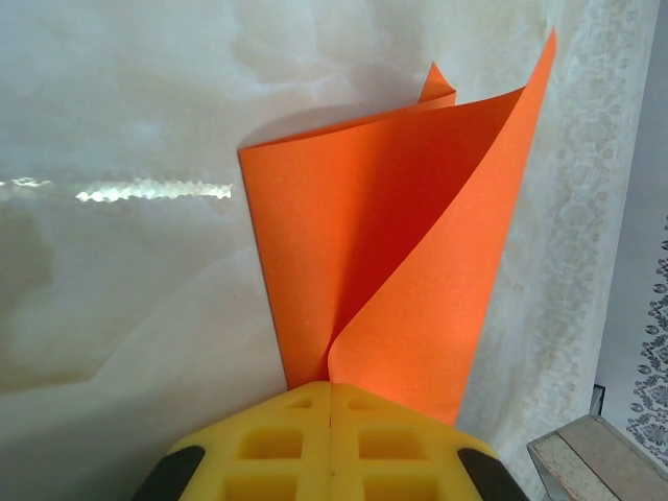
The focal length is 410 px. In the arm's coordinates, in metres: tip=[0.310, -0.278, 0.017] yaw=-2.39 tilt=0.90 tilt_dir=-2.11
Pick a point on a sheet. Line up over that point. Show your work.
Sheet: pixel (386, 261)
Spot straight below the gripper: (312, 395)
Gap right in the picture ≈ 0.012 m
Gap up in the picture ≈ 0.032 m
Picture right, in the arm's axes = (cos(yaw), sin(yaw)) = (cos(-2.39), sin(-2.39)) = (-0.731, -0.683)
Picture up, in the arm's axes = (-sin(yaw), cos(yaw)) = (0.683, -0.731)
Move = gap right * picture right + gap up * picture up = 0.012 * (-0.731, -0.683) + 0.032 * (0.683, -0.731) = (0.013, -0.032) m
Target = tip + move = (0.310, -0.278) + (0.013, -0.032) = (0.323, -0.310) m
Distance to move = sqrt(0.013^2 + (-0.032)^2) = 0.035 m
Lined up already (within 0.02 m)? 0.035 >= 0.02, so no
